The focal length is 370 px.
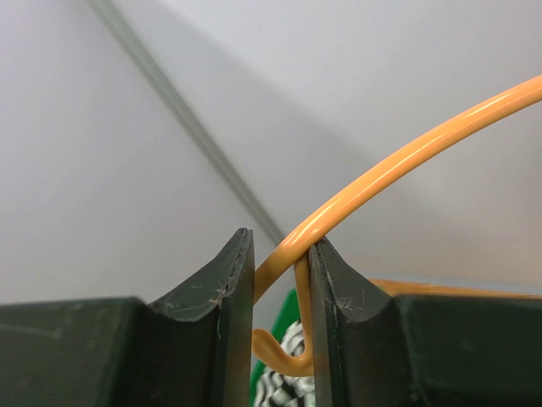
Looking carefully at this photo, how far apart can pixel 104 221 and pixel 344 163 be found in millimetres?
451

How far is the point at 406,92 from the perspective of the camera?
493 millimetres

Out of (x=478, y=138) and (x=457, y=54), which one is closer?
(x=457, y=54)

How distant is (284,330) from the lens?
837 millimetres

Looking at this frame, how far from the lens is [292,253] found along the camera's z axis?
0.13 metres

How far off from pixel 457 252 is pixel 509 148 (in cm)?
24.0

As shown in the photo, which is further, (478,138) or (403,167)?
(478,138)

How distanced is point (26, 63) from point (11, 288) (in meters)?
0.37

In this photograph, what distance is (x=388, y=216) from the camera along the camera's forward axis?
0.67 meters

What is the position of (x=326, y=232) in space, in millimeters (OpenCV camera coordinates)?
(20, 10, 131)

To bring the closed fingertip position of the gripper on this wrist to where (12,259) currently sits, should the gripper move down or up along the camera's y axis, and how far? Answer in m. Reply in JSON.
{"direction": "down", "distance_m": 0.071}

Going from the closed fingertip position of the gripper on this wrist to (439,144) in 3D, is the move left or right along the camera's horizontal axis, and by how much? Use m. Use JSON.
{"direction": "right", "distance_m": 0.051}

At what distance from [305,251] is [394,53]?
1.388ft

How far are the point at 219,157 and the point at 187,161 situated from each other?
70 mm

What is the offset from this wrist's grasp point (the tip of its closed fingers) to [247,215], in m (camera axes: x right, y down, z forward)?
(-0.062, 0.013, 0.761)

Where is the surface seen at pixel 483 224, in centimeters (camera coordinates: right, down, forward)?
(34.3, 3.3, 56.9)

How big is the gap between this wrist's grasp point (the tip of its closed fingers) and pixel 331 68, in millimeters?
445

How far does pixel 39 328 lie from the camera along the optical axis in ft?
0.11

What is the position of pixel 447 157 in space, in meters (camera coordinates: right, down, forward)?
(0.261, -0.068, 0.524)

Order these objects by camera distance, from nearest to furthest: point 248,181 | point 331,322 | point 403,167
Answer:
1. point 331,322
2. point 403,167
3. point 248,181

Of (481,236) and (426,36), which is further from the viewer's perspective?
(481,236)

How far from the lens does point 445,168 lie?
539 millimetres

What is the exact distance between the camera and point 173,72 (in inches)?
28.38

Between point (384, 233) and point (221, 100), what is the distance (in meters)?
0.41

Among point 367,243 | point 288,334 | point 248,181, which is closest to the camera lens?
point 288,334

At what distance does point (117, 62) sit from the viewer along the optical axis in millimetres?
717

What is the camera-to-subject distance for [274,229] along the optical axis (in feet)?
3.02
